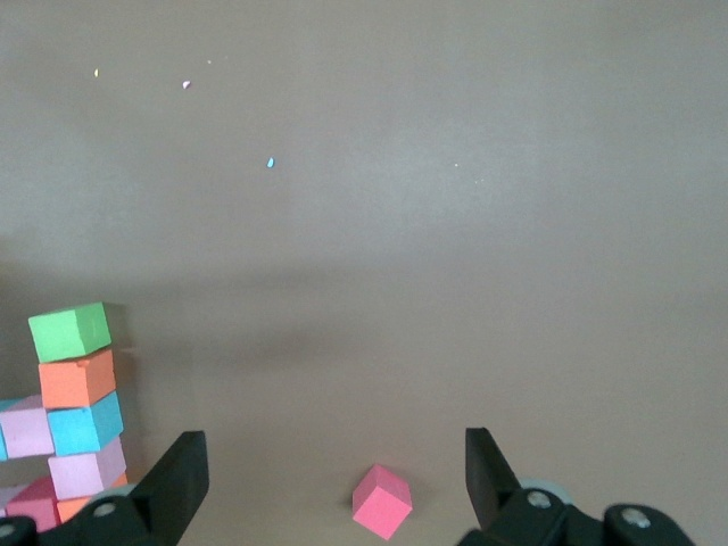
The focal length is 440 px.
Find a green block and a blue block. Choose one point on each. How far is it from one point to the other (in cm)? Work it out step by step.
Green block: pixel (72, 332), depth ≈ 55.1 cm
Blue block: pixel (80, 429), depth ≈ 57.0 cm
Difference across the image ≈ 12.9 cm
Depth difference = 57.0 - 55.1 = 1.9 cm
Straight-line distance = sqrt(difference across the image^2 + depth difference^2) = sqrt(12.9^2 + 1.9^2) = 13.0 cm
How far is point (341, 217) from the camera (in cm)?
60.0
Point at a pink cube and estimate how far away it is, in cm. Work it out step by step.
Location: (382, 501)
Opposite edges: (357, 486), (405, 517)
Size in pixels = sqrt((405 - 357)^2 + (517 - 486)^2) = 57 px
Real size ≈ 7.8 cm
Depth = focal length * real size / size in pixels = 440 * 7.8 / 57 = 60.2 cm
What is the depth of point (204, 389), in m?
0.63
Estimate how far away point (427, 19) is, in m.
0.57
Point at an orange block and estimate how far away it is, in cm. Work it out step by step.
Location: (76, 381)
Opposite edges: (73, 359), (83, 405)
Size in pixels = sqrt((83 - 73)^2 + (405 - 359)^2) = 47 px
Real size ≈ 6.1 cm
Depth = focal length * real size / size in pixels = 440 * 6.1 / 47 = 57.1 cm
